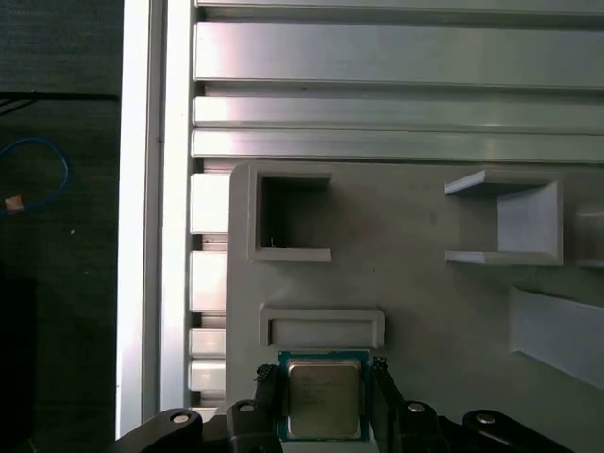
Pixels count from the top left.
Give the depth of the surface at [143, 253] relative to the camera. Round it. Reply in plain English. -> Its depth is about 19cm.
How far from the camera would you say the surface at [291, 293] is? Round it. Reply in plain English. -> Maybe 18cm.
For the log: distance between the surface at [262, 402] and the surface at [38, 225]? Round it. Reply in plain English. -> About 117cm apart.
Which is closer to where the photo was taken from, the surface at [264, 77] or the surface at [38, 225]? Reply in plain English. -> Pretty sure it's the surface at [264, 77].
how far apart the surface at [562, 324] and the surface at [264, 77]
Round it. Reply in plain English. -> Straight line: 18cm.
